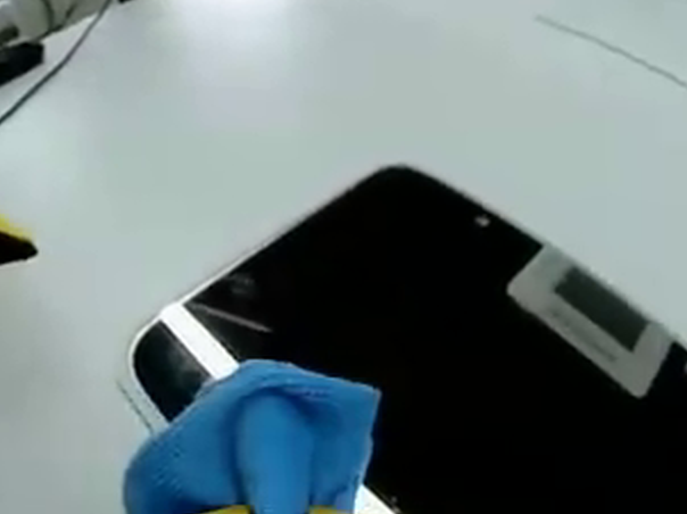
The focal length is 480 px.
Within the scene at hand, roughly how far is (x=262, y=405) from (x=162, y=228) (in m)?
0.128

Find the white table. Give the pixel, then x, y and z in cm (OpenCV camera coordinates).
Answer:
(410, 60), at (5.5, -14.7, 33.9)

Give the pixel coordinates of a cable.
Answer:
(39, 85)

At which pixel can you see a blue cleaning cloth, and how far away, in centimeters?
(255, 451), 11.3 centimeters

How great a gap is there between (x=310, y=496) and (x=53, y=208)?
0.218m

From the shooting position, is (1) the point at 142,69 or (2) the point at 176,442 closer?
(2) the point at 176,442

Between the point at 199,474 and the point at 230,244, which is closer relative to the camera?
the point at 199,474

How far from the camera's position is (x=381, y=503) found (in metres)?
0.127

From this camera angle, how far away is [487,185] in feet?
0.765

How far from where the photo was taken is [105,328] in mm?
176

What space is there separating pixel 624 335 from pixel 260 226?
0.163 m

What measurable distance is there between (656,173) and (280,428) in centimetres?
26.6

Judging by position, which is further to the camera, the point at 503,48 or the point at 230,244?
the point at 503,48

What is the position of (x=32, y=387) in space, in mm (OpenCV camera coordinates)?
(-122, 51, 156)

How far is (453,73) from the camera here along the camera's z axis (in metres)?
0.322

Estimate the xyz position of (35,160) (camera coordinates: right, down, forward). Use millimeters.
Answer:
(-205, -71, 273)

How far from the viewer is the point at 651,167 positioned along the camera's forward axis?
0.252 meters

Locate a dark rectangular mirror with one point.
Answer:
(501, 424)

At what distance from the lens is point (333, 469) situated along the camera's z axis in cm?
12.1

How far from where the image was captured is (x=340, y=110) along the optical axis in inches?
11.25

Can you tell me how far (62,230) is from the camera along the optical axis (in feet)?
0.722
